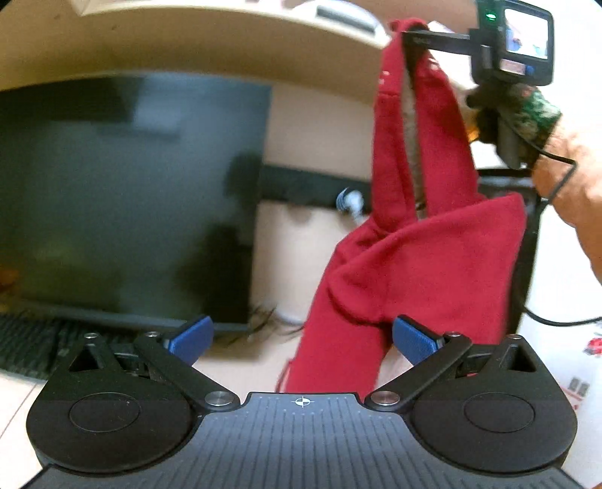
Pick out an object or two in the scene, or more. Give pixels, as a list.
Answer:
- red garment (414, 256)

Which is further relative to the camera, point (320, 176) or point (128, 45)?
point (320, 176)

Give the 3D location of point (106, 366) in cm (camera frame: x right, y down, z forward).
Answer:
(-5.7, 3.6, 6.2)

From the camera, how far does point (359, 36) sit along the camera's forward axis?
0.372 meters

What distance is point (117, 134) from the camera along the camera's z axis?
33.6cm

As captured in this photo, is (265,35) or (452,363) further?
(265,35)

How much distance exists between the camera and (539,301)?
355 millimetres

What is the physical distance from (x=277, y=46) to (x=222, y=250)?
0.367m

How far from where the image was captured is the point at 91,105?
0.313 metres

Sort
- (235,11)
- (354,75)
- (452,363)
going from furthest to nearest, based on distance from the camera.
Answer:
(354,75)
(235,11)
(452,363)

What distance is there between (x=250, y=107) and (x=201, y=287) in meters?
0.289

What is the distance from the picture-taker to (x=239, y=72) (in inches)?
19.80

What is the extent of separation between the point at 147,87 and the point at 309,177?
377mm

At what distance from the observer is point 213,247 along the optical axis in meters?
0.408

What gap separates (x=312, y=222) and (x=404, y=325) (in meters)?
0.523

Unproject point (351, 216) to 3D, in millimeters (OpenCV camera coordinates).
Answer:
(116, -62, 666)

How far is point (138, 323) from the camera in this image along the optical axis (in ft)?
1.200

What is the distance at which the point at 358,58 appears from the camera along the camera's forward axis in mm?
439
